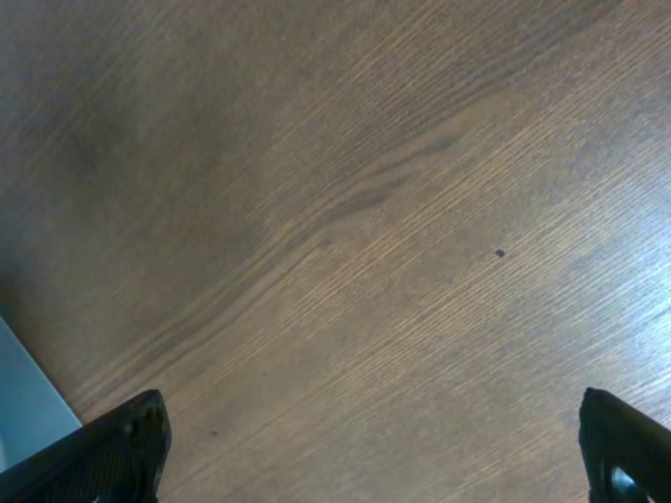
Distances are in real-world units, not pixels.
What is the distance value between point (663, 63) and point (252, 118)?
9.24 inches

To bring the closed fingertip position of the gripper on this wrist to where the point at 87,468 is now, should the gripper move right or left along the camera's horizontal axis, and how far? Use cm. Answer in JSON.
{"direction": "left", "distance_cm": 4.5}

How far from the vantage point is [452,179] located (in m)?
0.263

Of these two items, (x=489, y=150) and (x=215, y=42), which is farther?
(x=215, y=42)

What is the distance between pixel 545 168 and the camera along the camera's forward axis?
24.9cm

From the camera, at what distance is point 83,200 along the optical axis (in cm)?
32.8

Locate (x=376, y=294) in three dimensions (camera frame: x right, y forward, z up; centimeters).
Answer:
(2.6, 28.4, -2.7)

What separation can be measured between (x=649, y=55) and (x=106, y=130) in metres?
0.334

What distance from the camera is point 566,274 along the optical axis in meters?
0.254

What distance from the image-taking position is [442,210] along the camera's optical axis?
26.7 cm

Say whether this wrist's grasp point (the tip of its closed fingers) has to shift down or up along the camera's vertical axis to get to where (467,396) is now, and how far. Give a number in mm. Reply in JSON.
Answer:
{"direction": "down", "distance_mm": 56}

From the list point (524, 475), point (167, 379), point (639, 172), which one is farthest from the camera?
point (167, 379)

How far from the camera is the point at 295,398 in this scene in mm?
308

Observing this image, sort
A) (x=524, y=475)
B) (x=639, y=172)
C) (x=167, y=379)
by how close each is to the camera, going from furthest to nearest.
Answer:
(x=167, y=379), (x=524, y=475), (x=639, y=172)

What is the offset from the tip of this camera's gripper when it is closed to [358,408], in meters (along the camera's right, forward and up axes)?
(0.010, 0.203, -0.069)

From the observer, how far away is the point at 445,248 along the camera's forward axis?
0.269m

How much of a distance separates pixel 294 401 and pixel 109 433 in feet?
0.788

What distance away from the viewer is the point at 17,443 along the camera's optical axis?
1.223 ft

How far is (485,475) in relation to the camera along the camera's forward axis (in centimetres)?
28.2

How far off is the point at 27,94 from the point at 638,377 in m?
0.439

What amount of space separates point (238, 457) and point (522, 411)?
197 millimetres

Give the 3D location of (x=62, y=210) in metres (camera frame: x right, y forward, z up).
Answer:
(-0.194, 0.334, 0.029)

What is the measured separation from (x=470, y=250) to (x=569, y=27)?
0.438 feet

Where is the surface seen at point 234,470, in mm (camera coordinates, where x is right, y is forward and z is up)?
(-72, 328, -156)

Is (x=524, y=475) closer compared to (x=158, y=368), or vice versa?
(x=524, y=475)

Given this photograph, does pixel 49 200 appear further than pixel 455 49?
Yes

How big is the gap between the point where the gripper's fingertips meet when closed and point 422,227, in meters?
0.189
